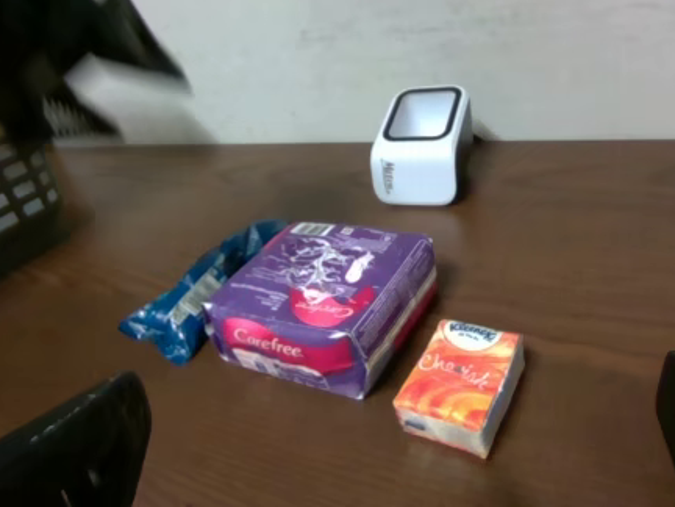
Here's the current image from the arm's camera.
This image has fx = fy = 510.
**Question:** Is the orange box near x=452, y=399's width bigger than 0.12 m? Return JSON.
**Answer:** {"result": false}

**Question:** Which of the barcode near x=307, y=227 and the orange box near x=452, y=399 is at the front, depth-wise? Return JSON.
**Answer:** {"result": "orange box"}

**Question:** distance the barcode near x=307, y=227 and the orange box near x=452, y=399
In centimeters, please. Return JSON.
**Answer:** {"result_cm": 18.5}

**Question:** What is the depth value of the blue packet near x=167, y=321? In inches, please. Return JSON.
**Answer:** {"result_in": 14.4}

